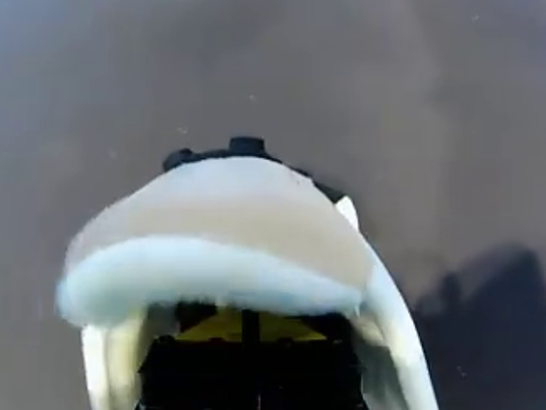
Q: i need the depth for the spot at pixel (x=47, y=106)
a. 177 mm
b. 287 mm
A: a
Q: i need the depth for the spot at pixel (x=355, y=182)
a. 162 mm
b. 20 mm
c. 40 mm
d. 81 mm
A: a
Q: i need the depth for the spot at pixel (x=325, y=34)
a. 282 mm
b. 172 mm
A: b
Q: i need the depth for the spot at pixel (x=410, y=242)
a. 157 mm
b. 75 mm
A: a
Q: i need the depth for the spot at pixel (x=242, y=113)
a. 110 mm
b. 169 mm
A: b
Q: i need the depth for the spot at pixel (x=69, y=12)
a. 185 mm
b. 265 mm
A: a
